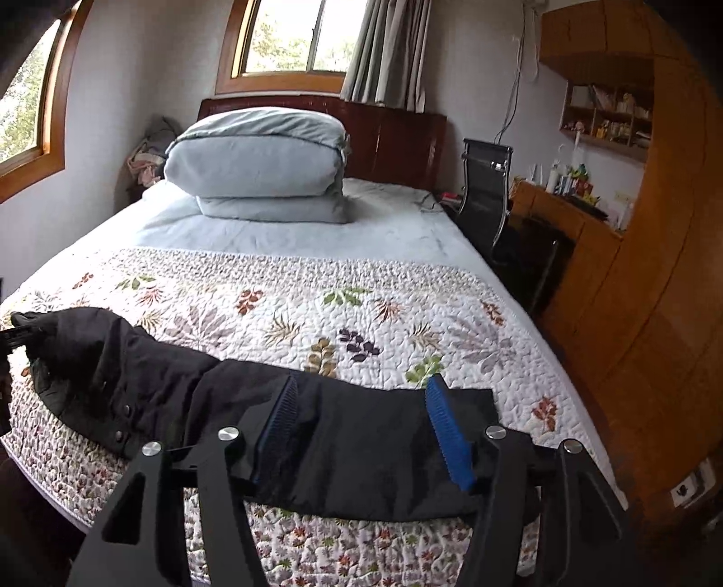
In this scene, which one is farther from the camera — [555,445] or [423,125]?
[423,125]

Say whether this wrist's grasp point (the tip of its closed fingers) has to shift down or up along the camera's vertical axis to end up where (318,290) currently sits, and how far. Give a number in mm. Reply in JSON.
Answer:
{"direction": "up", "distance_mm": 78}

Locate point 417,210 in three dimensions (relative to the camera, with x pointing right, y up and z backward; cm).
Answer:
(28.8, 49.8, -134.7)

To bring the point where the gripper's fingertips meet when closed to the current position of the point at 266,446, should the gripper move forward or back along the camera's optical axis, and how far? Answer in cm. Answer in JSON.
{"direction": "back", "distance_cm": 5.1}

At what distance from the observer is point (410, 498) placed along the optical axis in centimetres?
26.1

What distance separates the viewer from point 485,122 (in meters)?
1.692

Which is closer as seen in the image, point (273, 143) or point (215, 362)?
point (215, 362)

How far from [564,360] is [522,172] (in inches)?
63.40

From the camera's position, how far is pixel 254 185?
90.9cm

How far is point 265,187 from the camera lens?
36.21 inches

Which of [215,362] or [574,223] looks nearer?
[215,362]

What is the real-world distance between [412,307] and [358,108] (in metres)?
1.694

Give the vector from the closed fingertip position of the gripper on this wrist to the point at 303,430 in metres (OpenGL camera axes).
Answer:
(-0.078, -0.129, -0.214)

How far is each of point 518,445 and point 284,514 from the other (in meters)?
0.313

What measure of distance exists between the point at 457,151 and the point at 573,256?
3.844 feet

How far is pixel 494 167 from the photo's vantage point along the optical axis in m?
1.083

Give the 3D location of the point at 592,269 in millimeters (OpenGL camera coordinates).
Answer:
(1352, 218, -1193)

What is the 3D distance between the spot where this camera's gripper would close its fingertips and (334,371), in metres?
0.343

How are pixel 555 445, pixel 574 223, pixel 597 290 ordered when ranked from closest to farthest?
1. pixel 555 445
2. pixel 597 290
3. pixel 574 223

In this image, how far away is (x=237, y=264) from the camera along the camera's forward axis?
74.6cm

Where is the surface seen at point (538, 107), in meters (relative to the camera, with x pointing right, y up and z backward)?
(1.534, 1.732, -1.554)

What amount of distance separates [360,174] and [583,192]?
1.936 meters

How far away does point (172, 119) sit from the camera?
4.848 ft

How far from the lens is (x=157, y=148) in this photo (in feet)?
4.556

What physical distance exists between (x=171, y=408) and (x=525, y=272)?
1.646 meters

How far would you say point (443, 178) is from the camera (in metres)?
1.945

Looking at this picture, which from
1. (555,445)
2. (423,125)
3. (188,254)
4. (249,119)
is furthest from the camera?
(423,125)
